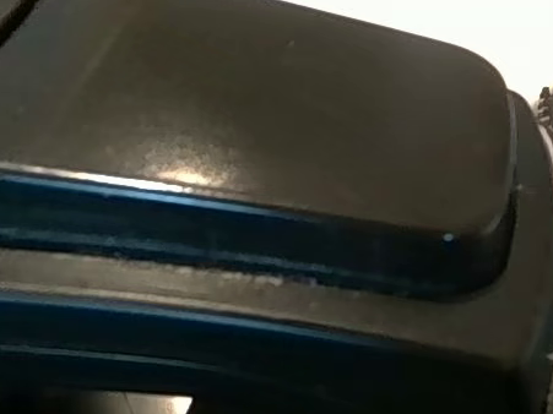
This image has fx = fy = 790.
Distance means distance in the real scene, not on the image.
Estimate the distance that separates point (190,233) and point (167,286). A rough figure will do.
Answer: 4 mm.
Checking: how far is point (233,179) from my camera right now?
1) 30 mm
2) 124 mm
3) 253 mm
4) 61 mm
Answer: 4
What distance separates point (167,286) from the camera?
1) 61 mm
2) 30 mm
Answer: 1
